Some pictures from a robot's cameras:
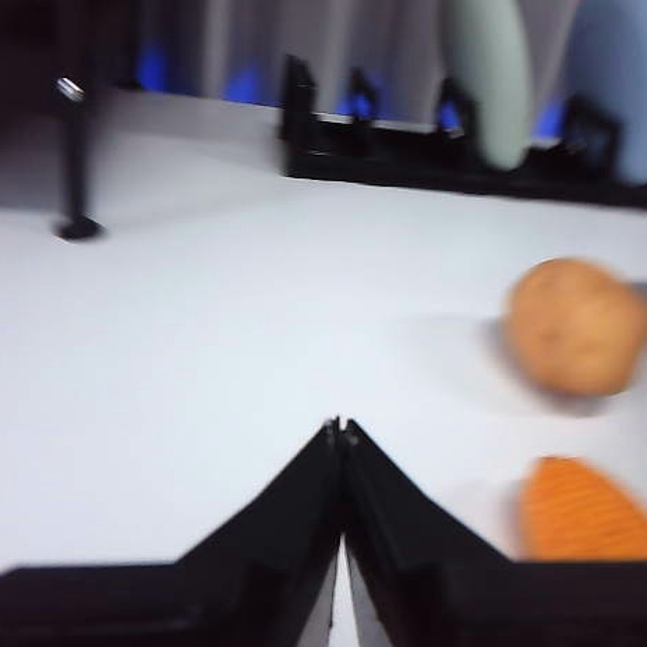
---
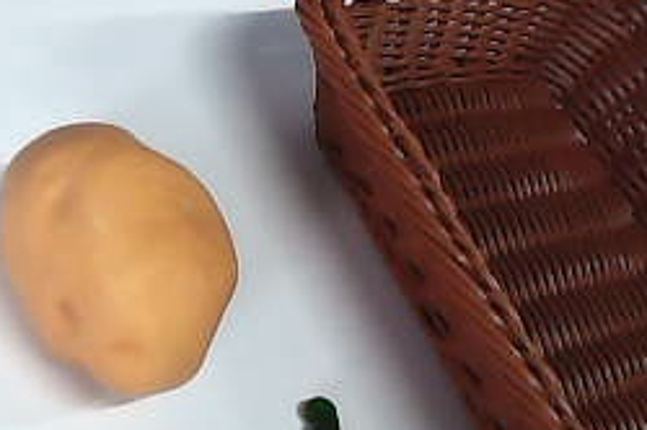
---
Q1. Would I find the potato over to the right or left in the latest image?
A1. Left

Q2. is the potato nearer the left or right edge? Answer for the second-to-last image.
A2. Right

